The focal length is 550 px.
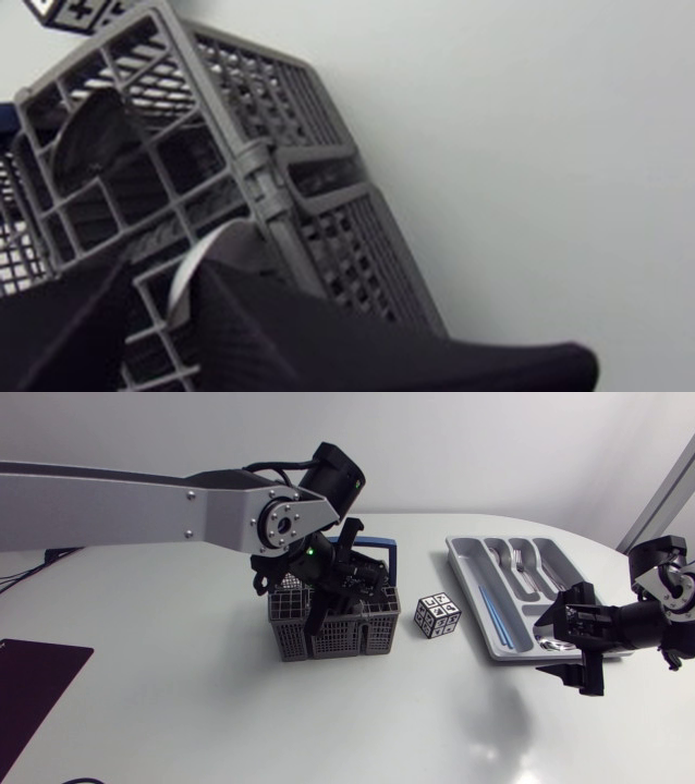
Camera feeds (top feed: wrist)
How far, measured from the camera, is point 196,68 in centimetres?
12.2

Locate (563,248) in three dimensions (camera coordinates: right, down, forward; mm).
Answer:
(95, 24, 223)

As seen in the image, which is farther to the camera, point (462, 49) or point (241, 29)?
point (241, 29)

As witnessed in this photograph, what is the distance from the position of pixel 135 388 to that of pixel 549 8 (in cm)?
21.0

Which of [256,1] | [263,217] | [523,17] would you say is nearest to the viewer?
[263,217]

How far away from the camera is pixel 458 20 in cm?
22.5

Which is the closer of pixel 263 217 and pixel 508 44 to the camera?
pixel 263 217

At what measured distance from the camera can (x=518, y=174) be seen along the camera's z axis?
22.5 cm

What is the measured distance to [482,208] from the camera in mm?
231

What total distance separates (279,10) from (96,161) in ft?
0.448

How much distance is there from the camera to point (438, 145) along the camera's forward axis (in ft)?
0.764

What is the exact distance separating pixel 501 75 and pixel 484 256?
0.245 feet

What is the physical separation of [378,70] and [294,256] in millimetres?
134

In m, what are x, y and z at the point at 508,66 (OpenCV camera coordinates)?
(0.071, -0.051, 0.221)

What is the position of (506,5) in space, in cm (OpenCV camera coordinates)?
(7.2, -7.6, 21.8)

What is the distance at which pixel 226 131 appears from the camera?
0.121 m

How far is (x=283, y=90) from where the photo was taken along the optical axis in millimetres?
176

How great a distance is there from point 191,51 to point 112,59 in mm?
24

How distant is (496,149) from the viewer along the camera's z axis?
0.744ft

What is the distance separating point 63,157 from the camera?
0.136 meters

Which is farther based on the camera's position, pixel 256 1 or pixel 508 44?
pixel 256 1

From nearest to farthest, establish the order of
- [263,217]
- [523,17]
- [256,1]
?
[263,217] → [523,17] → [256,1]

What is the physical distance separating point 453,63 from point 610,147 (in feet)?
0.255
